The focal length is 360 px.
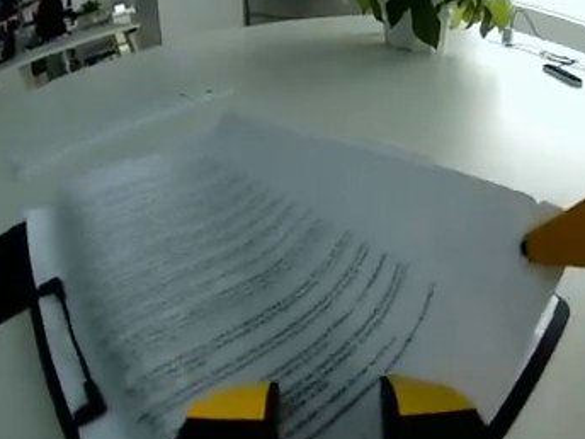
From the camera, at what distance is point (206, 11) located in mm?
2451

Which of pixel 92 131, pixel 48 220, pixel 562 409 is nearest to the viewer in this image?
pixel 562 409

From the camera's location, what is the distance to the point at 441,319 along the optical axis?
0.141 m

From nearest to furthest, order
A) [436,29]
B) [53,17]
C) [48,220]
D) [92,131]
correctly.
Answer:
[48,220] → [92,131] → [436,29] → [53,17]

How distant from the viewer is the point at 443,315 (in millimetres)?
141

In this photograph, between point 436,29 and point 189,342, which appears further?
point 436,29

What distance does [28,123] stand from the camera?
0.473 meters

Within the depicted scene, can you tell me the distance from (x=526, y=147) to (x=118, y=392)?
38.9 centimetres

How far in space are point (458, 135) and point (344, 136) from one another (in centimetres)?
11.7

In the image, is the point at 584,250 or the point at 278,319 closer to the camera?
the point at 584,250

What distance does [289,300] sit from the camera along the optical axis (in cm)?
16.4

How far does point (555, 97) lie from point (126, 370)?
26.12 inches

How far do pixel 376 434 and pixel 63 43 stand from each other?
2.778 metres

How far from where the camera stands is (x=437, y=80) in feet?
1.573

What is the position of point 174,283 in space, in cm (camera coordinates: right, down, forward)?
(-6.1, 3.2, 17.5)

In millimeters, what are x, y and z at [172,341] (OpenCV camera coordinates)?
(-54, 53, 147)

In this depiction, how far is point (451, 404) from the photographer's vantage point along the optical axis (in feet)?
0.274

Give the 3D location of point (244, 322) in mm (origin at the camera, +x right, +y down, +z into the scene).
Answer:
(-22, 46, 155)

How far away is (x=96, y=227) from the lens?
213mm

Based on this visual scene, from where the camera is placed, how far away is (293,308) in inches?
6.30

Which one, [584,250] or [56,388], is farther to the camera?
[56,388]

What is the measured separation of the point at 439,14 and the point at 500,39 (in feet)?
1.958

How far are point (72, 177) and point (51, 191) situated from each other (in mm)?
25
